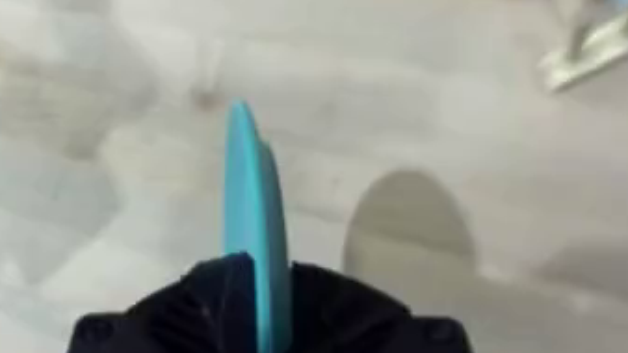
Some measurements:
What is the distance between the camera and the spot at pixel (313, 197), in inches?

15.1

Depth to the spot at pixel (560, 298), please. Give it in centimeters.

34.3

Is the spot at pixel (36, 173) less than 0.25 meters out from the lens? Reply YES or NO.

NO.

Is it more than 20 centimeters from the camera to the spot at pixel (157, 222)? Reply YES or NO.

YES.

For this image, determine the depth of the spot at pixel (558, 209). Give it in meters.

0.348

